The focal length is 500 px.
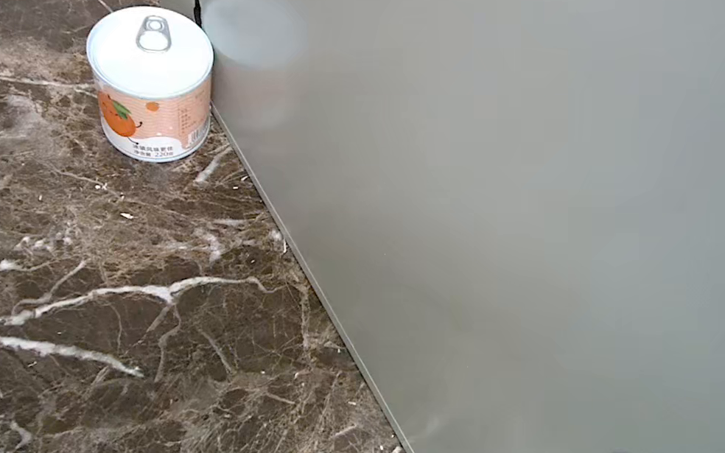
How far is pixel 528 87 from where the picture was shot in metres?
0.144

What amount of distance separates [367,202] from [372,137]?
0.114 ft

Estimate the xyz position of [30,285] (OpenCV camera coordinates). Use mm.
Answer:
(-193, 31, 282)

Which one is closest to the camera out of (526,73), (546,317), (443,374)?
(526,73)

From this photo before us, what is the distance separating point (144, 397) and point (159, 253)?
0.084m

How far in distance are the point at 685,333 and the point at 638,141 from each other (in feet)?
0.161

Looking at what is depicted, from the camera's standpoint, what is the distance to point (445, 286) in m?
0.213

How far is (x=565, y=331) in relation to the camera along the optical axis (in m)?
0.167

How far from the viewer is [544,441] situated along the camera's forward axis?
0.194m

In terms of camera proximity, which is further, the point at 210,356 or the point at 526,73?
the point at 210,356

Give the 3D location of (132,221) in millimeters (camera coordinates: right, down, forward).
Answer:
(-151, -4, 319)

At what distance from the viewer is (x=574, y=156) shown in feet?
0.463

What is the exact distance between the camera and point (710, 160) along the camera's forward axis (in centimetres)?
11.4

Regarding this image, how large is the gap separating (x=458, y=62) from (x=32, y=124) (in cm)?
30.8

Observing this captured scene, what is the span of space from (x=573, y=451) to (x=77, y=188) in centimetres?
31.1

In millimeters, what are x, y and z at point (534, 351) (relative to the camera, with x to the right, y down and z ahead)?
(62, 42, 182)

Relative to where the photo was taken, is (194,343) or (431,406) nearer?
(431,406)

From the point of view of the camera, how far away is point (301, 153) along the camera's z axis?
0.278 meters

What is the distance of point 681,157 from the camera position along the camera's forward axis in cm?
11.8

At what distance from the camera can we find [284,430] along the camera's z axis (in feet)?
0.941

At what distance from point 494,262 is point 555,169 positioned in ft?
0.150

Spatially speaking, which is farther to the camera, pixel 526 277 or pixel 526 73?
pixel 526 277

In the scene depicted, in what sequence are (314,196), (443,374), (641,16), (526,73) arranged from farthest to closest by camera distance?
1. (314,196)
2. (443,374)
3. (526,73)
4. (641,16)
